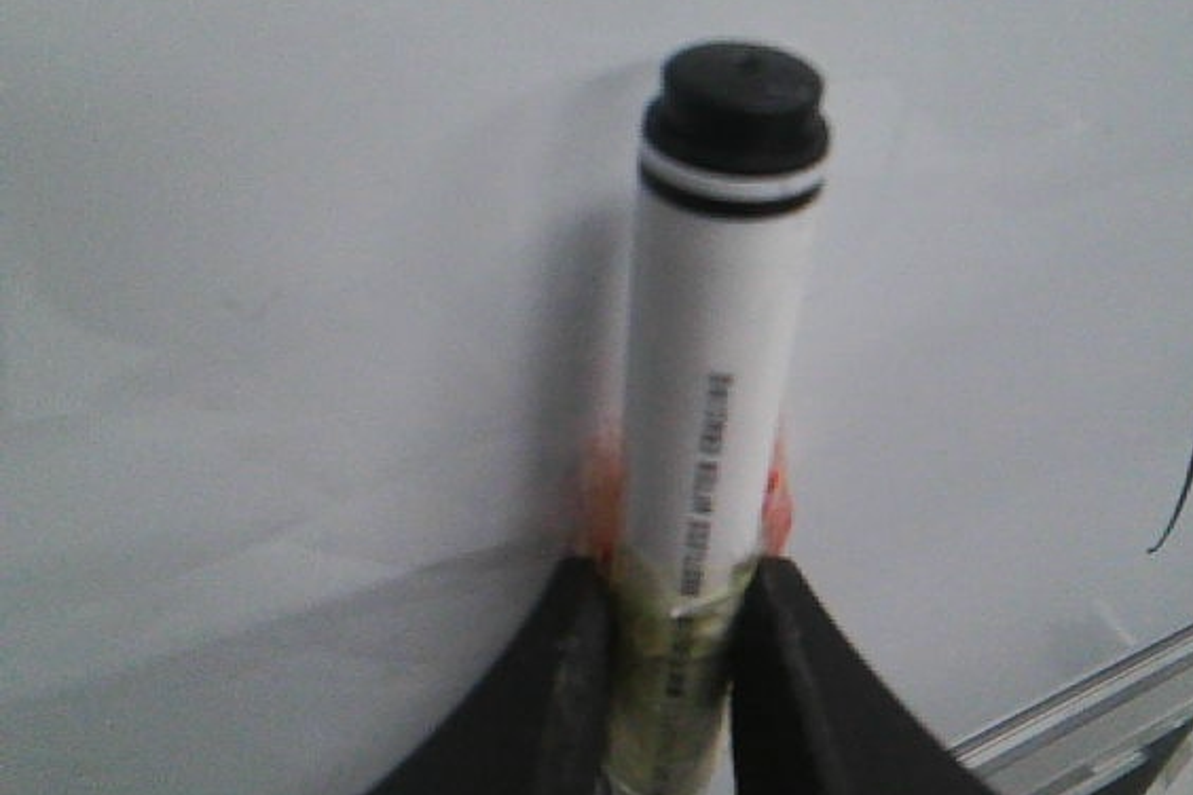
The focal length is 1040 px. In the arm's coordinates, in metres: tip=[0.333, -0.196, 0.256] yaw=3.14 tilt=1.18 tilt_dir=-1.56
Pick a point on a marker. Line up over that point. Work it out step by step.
Marker: pixel (735, 132)
Spot straight below the gripper: (674, 631)
Gap right in the picture ≈ 0.004 m
Gap up in the picture ≈ 0.002 m
Picture right, in the arm's axes = (cos(yaw), sin(yaw)) = (cos(3.14), sin(3.14)) = (-1.000, 0.002)
Picture up, in the arm's axes = (-sin(yaw), cos(yaw)) = (-0.002, -1.000)
Move = gap right × picture right + gap up × picture up = 0.004 × (-1.000, 0.002) + 0.002 × (-0.002, -1.000) = (-0.004, -0.002) m
Goal = tip + move = (0.333, -0.196) + (-0.004, -0.002) = (0.329, -0.198) m
Length of the move = √((-0.004)² + (-0.002)²) = 0.004 m
Lined up to begin with (within 0.02 m)? 0.004 < 0.02, so yes
